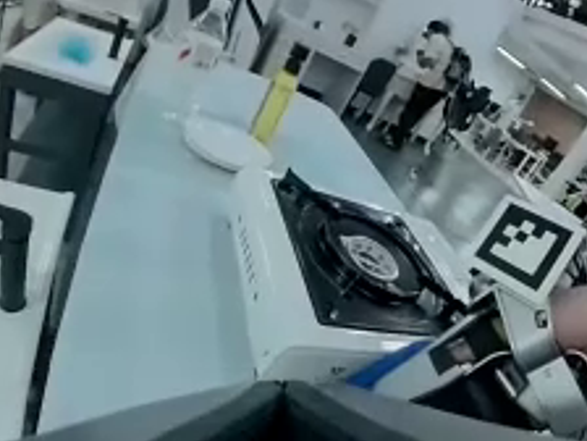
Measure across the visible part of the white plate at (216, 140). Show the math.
True size ≈ 15.2 cm
Edge pixels: (184, 125), (264, 165)
Apparent size = √((264 - 184)² + (165 - 125)²) = 89 px
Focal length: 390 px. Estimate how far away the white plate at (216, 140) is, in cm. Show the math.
Distance from the camera = focal length × true size / apparent size = 390 × 15.2 / 89 = 66.6 cm
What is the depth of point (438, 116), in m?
4.601
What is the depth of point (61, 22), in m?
1.704
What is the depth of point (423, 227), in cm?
56.8
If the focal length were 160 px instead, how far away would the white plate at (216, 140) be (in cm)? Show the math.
Distance from the camera = focal length × true size / apparent size = 160 × 15.2 / 89 = 27.3 cm
